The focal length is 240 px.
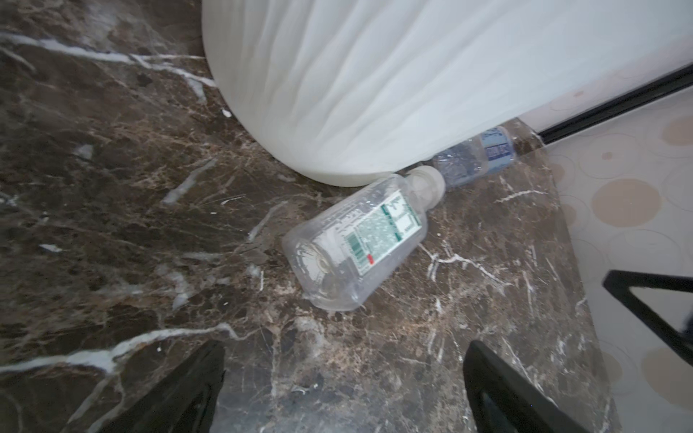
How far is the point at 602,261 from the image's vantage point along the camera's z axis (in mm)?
570

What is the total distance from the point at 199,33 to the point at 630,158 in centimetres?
85.1

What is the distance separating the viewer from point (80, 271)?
0.121 meters

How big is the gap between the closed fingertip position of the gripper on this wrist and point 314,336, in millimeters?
94

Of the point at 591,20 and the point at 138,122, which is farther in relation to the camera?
the point at 138,122

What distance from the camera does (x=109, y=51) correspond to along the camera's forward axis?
150 mm

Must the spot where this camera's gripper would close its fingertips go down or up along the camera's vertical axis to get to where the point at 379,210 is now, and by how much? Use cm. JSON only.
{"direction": "up", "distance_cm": 5.4}

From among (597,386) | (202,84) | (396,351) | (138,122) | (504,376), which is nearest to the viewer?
(504,376)

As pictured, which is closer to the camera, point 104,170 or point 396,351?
point 104,170

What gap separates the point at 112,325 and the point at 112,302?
1.1 cm

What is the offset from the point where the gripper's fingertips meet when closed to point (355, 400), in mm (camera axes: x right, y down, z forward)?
(10, 81, 91)

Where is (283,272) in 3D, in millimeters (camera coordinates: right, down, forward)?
(-44, 38, 178)

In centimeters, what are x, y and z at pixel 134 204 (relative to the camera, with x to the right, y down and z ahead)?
(-12.1, -0.7, 13.9)

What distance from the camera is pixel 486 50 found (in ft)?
0.288

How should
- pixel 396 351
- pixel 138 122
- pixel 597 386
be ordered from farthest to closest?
1. pixel 597 386
2. pixel 396 351
3. pixel 138 122

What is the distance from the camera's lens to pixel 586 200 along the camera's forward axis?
0.606 m

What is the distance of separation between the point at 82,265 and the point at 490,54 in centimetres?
20.5

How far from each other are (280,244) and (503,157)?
300 mm

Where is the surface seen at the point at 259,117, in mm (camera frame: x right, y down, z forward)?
(-57, -63, 164)

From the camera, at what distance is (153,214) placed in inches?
5.64

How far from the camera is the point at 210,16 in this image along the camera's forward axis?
150 millimetres

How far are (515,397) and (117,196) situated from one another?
0.197 metres

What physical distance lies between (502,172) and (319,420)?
17.96 inches

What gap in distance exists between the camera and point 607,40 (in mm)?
83

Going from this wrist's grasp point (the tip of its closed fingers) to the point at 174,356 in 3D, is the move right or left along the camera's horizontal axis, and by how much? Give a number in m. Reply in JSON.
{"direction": "left", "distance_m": 0.093}

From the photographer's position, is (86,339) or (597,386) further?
(597,386)

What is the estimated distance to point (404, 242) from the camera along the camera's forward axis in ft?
0.554
